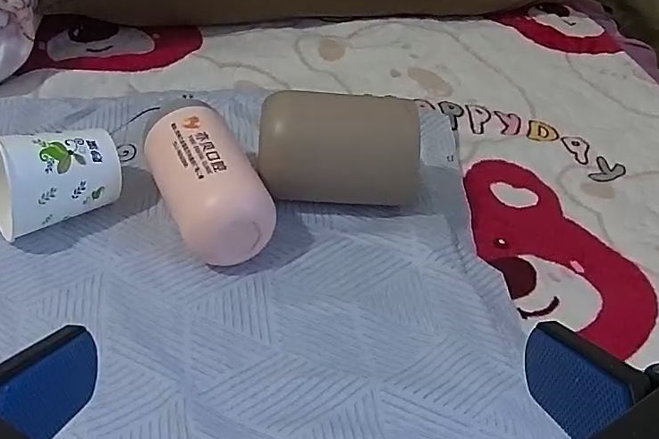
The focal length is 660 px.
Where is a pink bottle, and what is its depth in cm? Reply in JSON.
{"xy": [219, 202], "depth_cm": 37.9}
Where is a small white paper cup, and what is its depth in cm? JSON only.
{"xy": [46, 178], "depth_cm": 38.4}
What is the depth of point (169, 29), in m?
0.69
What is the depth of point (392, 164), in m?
0.43
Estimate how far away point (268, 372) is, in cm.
35.2
